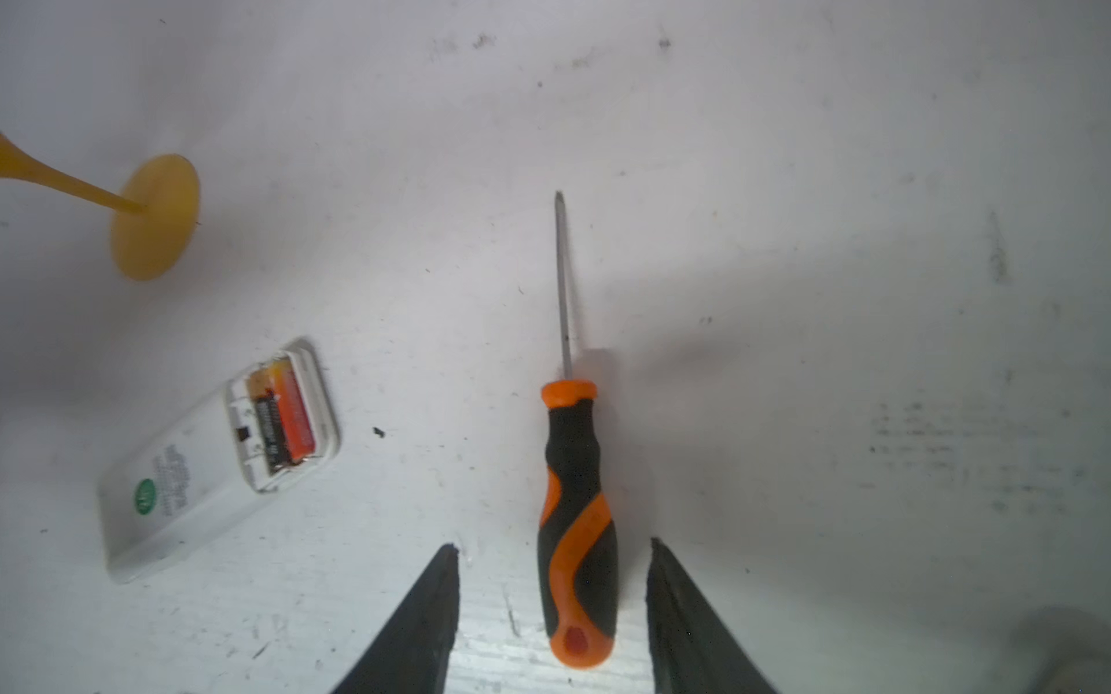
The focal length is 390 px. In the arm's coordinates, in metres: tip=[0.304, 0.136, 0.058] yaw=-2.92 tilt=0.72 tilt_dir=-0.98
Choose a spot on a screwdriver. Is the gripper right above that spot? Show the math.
Screwdriver: pixel (576, 543)
Going straight down, the gripper lands at: (575, 534)
Offset right in the image ~ 0.001 m
Offset up in the image ~ -0.002 m
Image right, in the arm's axes = (cos(yaw), sin(yaw)) = (cos(-2.92), sin(-2.92)) = (-0.976, -0.220)
Image up, in the arm's axes = (-sin(yaw), cos(yaw)) = (0.220, -0.976)
Move = offset right * image right + offset up * image up = 0.001 * (-0.976, -0.220) + (-0.002) * (0.220, -0.976) = (-0.001, 0.002) m
Goal = tip + move = (0.304, 0.136) + (-0.001, 0.002) = (0.303, 0.138) m
Length of the move = sqrt((-0.001)**2 + 0.002**2) = 0.002 m
Lined up (within 0.02 m)? 0.002 < 0.02, so yes
